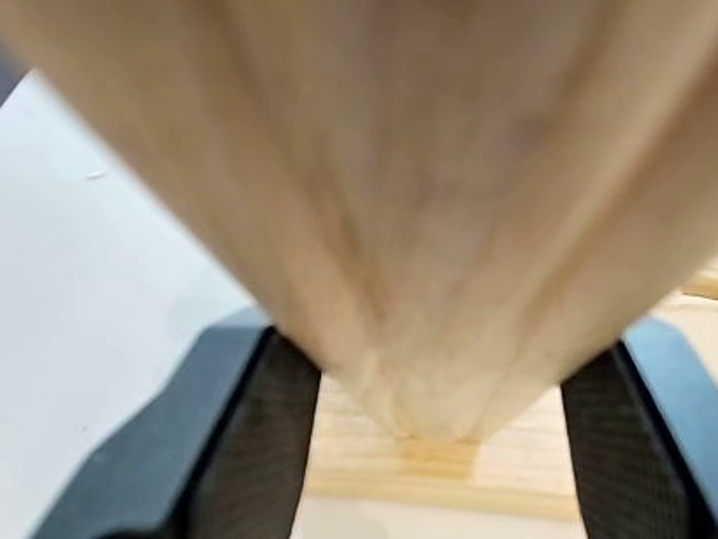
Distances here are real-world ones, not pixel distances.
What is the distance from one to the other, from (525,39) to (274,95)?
0.023m

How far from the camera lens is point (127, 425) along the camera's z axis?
0.217 feet

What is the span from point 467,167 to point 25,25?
0.133 feet

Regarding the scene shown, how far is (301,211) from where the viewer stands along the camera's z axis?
62mm

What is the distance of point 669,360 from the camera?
2.53 inches

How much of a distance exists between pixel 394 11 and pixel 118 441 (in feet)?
0.179

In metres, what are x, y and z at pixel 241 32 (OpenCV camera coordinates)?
(-0.010, -0.020, 0.048)

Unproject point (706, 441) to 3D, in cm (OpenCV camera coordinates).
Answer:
(3.9, 1.9, 5.5)

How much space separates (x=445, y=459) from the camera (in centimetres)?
14.2

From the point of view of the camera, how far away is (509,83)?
46 mm

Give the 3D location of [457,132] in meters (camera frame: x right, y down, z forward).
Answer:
(0.009, -0.013, 0.051)

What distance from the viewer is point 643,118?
0.151 feet

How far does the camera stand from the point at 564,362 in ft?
0.246

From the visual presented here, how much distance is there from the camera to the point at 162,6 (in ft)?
0.152

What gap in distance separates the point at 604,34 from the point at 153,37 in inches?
1.47

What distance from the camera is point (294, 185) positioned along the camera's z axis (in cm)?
6.0
